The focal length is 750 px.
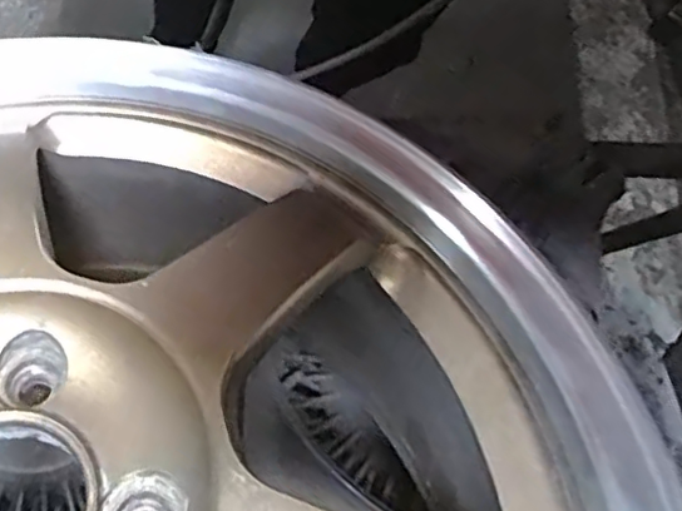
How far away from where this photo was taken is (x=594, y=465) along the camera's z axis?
0.276 meters

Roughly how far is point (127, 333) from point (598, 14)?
1173 mm

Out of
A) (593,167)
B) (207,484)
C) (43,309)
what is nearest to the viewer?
(207,484)

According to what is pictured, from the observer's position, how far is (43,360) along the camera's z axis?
0.969 feet

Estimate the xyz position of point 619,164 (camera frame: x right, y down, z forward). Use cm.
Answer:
(14.4, -5.1, 41.4)

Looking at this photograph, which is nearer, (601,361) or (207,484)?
(207,484)

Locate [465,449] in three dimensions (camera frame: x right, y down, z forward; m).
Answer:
(0.047, 0.073, 0.326)

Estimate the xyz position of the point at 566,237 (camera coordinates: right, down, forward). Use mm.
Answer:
(107, -12, 388)

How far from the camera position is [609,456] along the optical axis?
0.897 feet

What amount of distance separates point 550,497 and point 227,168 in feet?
0.636

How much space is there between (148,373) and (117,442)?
0.082ft

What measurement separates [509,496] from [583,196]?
170 millimetres

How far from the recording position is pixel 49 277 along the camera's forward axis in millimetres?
284

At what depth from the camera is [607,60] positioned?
4.025 ft

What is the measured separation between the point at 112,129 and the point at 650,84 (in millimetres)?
1032

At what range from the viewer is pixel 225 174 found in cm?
36.8

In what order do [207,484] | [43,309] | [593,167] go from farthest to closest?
[593,167] → [43,309] → [207,484]

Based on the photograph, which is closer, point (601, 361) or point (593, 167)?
point (601, 361)

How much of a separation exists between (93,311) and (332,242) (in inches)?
3.91

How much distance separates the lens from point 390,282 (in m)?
0.334

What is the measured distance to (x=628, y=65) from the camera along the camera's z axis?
121.8 cm

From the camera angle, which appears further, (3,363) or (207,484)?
(3,363)

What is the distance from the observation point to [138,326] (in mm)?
280
